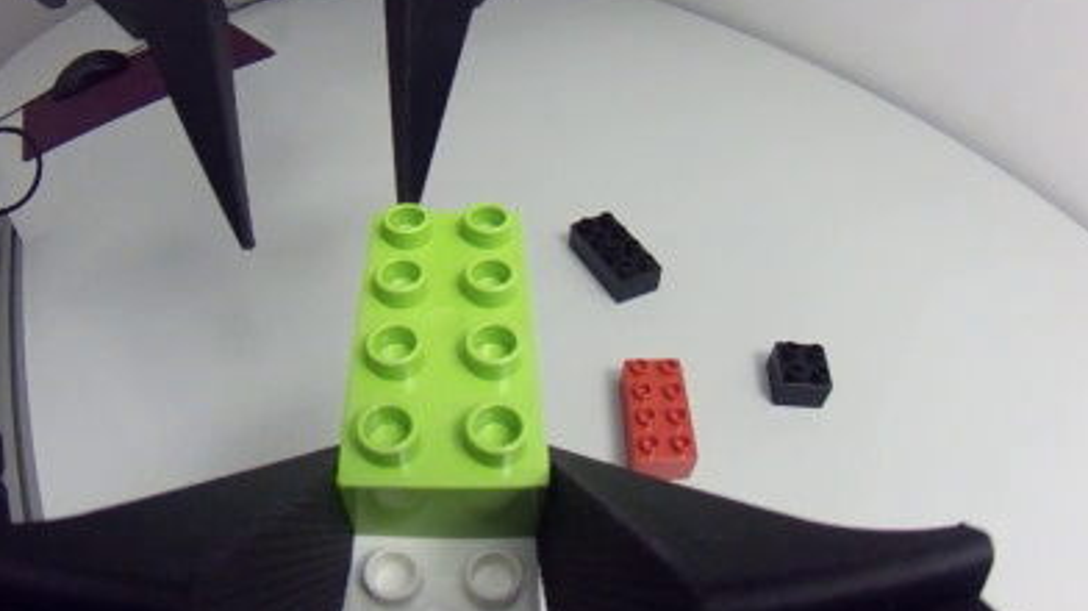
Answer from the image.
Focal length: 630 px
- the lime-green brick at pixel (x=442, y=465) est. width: 3.2 cm.
